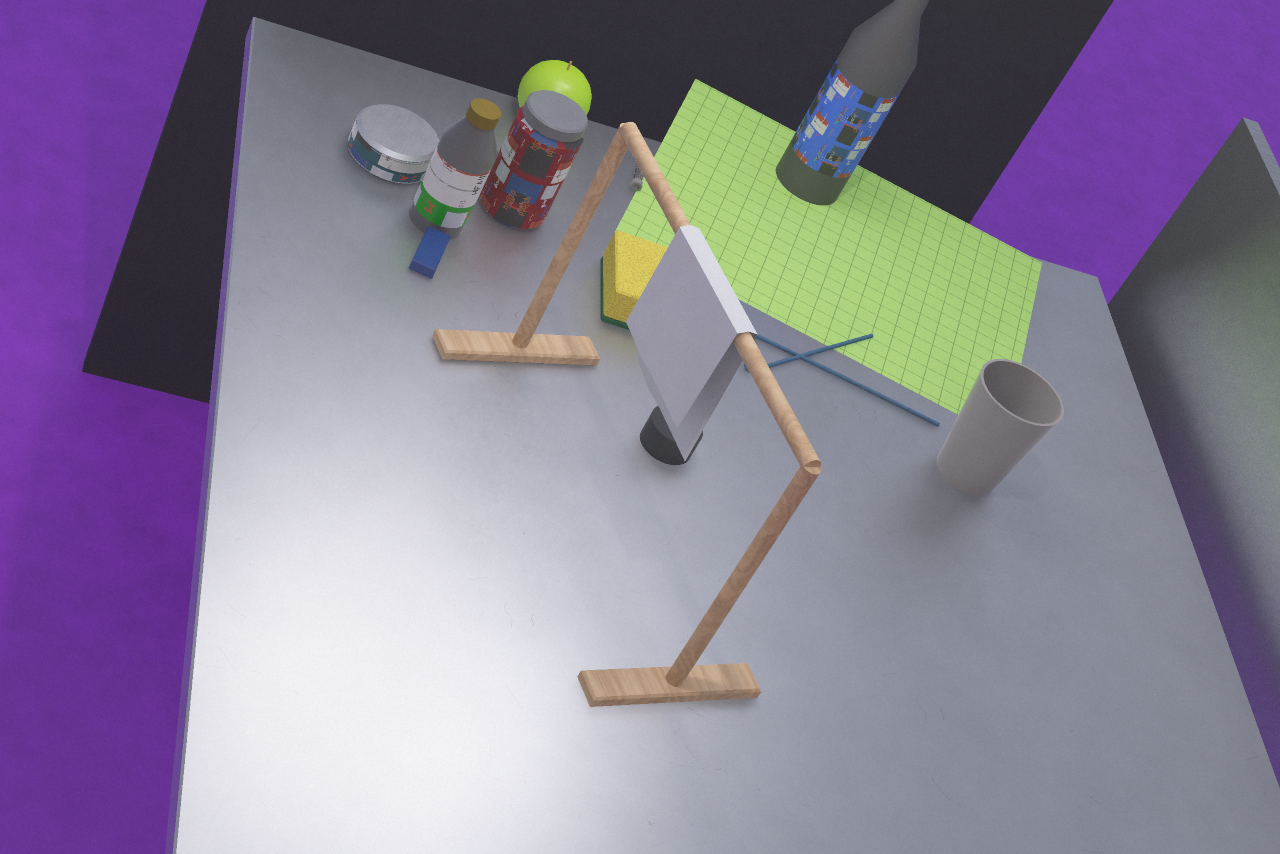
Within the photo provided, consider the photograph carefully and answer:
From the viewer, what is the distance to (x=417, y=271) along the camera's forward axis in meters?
2.036

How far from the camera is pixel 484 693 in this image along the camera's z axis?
5.571 feet

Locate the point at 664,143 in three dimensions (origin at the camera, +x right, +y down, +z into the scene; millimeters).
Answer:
(26, -305, 2372)

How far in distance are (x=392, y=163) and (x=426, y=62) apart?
2.020 ft

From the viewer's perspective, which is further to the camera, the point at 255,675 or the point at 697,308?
the point at 697,308

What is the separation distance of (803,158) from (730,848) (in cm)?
93.1

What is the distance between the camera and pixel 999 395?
214.8cm

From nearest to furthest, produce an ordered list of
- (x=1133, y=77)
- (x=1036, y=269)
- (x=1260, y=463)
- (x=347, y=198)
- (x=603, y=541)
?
(x=603, y=541) < (x=347, y=198) < (x=1260, y=463) < (x=1036, y=269) < (x=1133, y=77)

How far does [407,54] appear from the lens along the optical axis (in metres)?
2.676

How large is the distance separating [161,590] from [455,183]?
94.0cm

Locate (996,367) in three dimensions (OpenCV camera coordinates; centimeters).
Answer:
(34.3, -5.7, 212.3)

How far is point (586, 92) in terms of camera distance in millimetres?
2265

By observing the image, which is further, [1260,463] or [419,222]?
[1260,463]

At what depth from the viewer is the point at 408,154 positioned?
2104mm

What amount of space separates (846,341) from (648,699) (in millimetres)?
603

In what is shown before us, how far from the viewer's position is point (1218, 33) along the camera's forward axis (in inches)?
212.33

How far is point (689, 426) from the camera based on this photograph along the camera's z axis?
1.786m
